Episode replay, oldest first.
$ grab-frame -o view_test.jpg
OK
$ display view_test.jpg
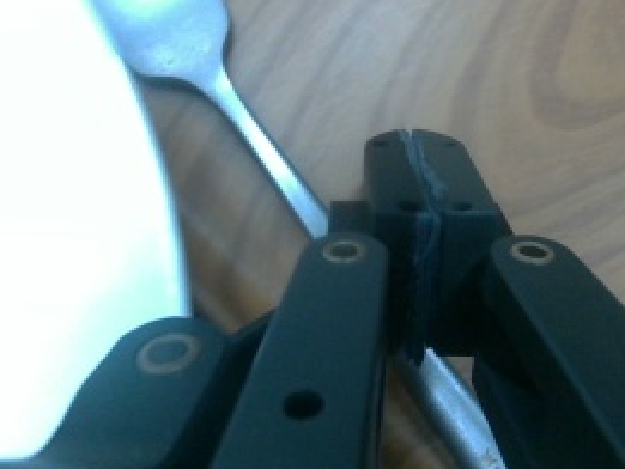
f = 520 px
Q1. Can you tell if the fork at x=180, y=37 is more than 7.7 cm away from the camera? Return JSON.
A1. {"estimate": true}

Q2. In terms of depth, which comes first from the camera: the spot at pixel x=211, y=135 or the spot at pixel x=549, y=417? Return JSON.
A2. {"estimate": "spot at pixel x=549, y=417"}

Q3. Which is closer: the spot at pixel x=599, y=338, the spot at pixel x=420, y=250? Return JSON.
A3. {"estimate": "spot at pixel x=599, y=338"}

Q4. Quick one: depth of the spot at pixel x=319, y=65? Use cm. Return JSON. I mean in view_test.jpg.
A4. {"estimate_cm": 11.0}

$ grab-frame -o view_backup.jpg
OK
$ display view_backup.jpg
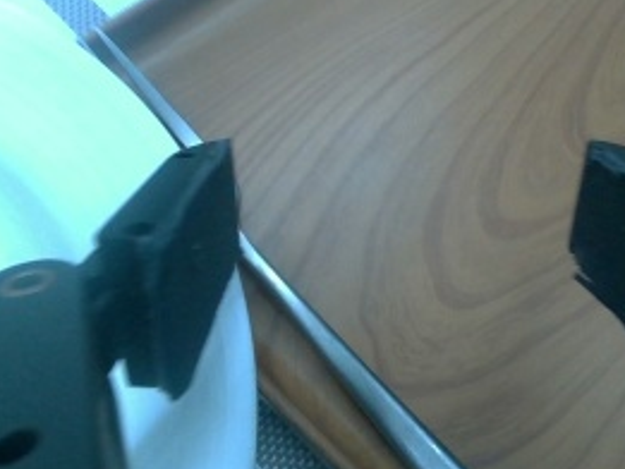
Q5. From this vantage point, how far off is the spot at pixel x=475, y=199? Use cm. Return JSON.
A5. {"estimate_cm": 16.0}

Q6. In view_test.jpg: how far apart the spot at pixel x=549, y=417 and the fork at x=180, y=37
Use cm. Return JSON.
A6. {"estimate_cm": 9.5}

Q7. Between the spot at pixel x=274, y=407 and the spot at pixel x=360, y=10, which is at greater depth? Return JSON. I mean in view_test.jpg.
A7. {"estimate": "spot at pixel x=360, y=10"}

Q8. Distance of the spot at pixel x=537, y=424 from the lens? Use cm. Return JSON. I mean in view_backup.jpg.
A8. {"estimate_cm": 14.1}

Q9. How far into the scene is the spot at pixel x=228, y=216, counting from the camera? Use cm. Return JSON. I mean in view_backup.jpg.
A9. {"estimate_cm": 10.6}

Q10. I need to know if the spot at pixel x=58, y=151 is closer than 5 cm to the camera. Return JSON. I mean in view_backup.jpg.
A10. {"estimate": false}

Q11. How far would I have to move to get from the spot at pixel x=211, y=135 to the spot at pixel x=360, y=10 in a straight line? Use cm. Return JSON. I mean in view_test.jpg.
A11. {"estimate_cm": 4.2}

